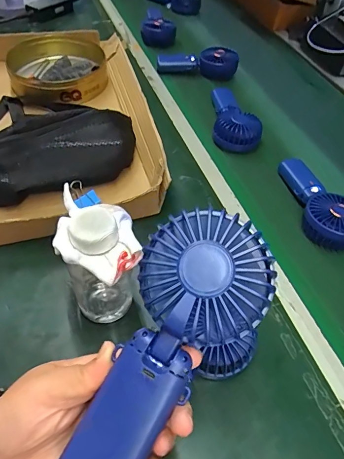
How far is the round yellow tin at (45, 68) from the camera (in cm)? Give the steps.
Edges: (6, 70), (106, 68)
Physical size ≈ 20.2 cm
Apparent size = √((106 − 6)² + (70 − 68)²) = 100 px
Focal length ≈ 350 px
Distance = focal length × physical size ÷ apparent size = 350 × 20.2 ÷ 100 = 70.7 cm
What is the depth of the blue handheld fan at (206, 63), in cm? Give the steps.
Edges: (157, 56), (237, 66)
Physical size ≈ 18.7 cm
Apparent size = √((237 − 157)² + (66 − 56)²) = 81 px
Distance = focal length × physical size ÷ apparent size = 350 × 18.7 ÷ 81 = 80.8 cm
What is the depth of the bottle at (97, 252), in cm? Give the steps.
Edges: (81, 183), (82, 314)
Physical size ≈ 13.4 cm
Apparent size = √((82 − 81)² + (314 − 183)²) = 131 px
Distance = focal length × physical size ÷ apparent size = 350 × 13.4 ÷ 131 = 35.8 cm
